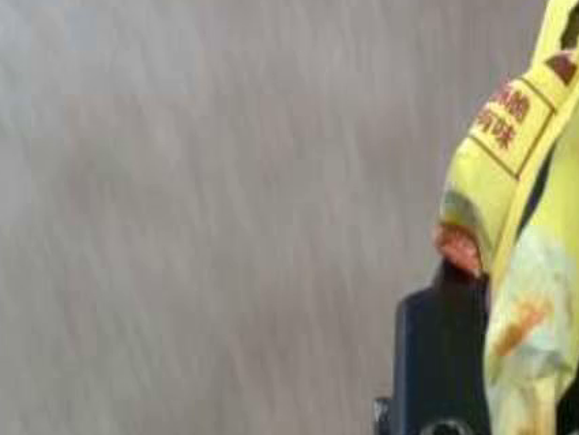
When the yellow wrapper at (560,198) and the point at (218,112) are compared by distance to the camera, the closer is the yellow wrapper at (560,198).
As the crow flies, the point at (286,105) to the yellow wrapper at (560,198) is sixteen centimetres.
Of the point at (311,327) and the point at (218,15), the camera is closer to the point at (311,327).
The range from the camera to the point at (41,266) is twenty-five centimetres.
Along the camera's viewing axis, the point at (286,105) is twenty-six centimetres out.
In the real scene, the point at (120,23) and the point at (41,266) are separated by nine centimetres, point to point.
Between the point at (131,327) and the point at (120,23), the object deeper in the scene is the point at (120,23).
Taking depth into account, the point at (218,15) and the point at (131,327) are eleven centimetres apart.
